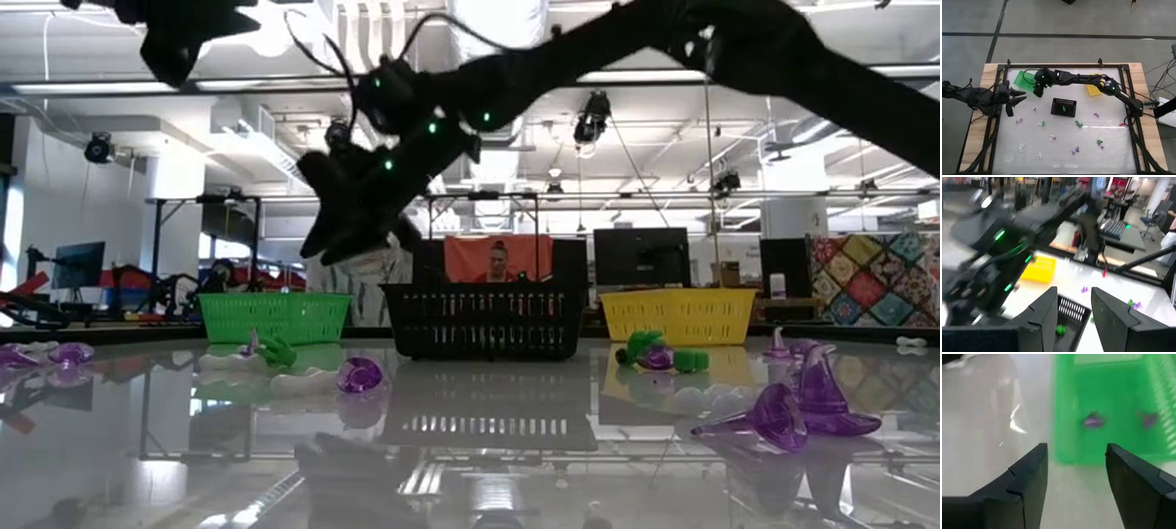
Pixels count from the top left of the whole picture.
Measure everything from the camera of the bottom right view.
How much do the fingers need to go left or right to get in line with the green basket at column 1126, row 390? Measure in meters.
To be in line with the green basket at column 1126, row 390, the fingertips should slide 0.062 m right.
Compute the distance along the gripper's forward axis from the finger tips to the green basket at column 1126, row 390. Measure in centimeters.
The remaining forward travel before the fingers are even with the green basket at column 1126, row 390 is 13.3 cm.
